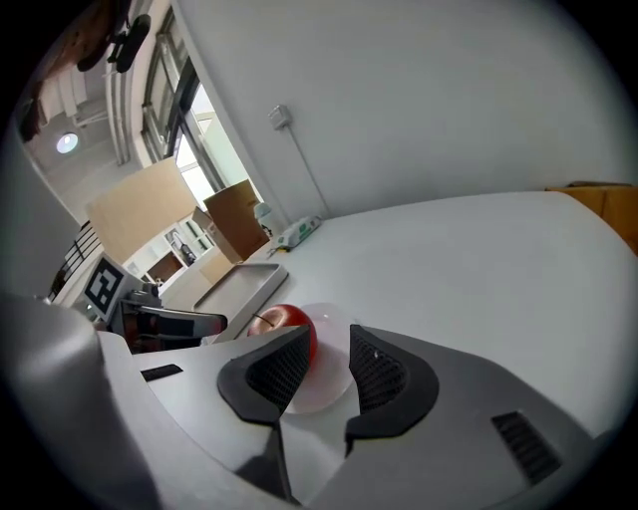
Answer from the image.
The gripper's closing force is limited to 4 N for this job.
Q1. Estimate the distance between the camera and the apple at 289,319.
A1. ~14.2 cm

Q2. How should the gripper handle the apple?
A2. Close the jaws gently around its sides so it is held firmly without being bruised.

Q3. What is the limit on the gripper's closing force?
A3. The gripper's closing force is limited to 4 N.

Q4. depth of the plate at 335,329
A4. ~19.1 cm

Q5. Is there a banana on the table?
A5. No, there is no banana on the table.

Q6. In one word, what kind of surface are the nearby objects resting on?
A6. Table

